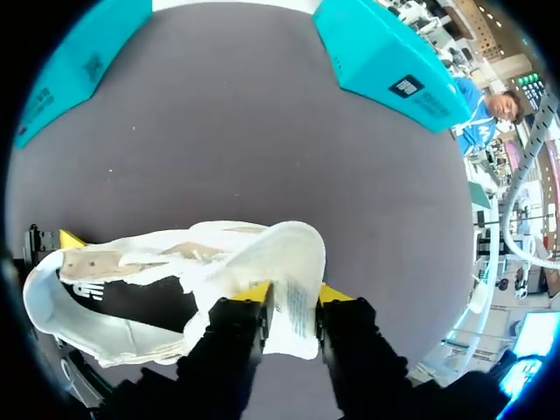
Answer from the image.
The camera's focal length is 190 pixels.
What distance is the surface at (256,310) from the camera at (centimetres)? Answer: Close to 8.1 cm.
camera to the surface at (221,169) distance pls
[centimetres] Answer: It's about 17.2 cm away.
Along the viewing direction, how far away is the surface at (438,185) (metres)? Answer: 0.334 m or so.
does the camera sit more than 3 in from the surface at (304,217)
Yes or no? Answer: yes
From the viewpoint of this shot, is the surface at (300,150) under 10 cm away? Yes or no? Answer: no
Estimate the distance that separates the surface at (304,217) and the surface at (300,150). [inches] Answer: 3.0 in or so.
